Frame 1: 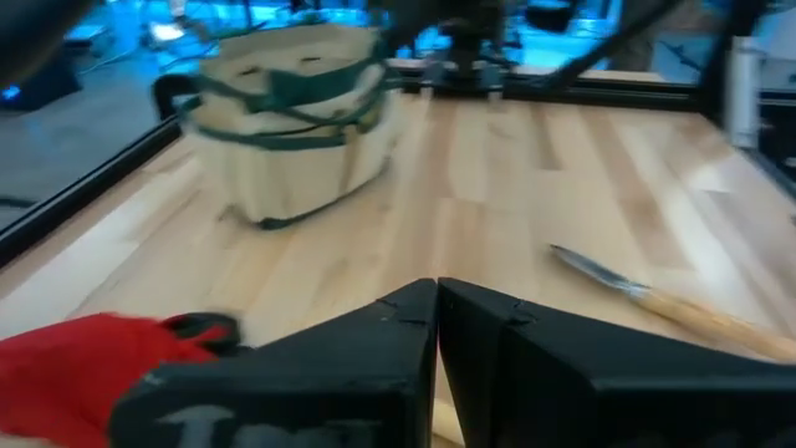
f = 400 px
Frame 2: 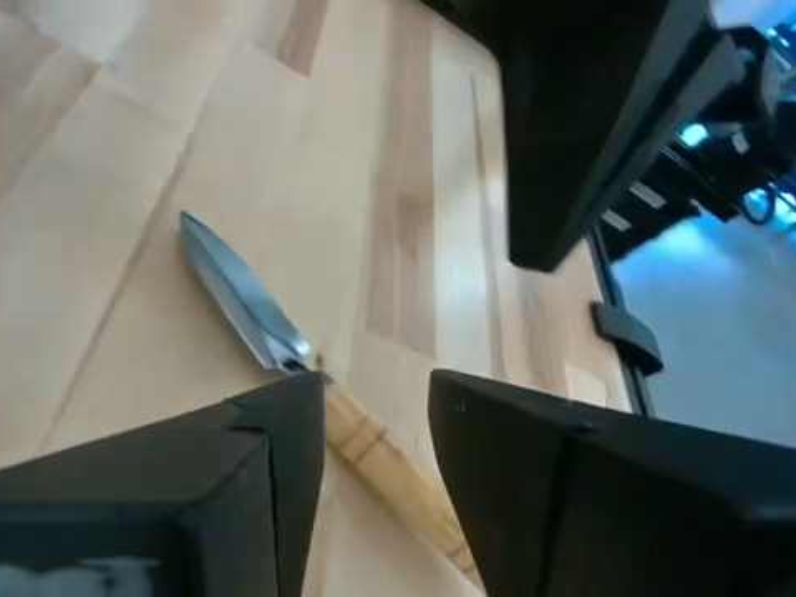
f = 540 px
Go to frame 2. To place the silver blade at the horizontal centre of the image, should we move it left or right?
right
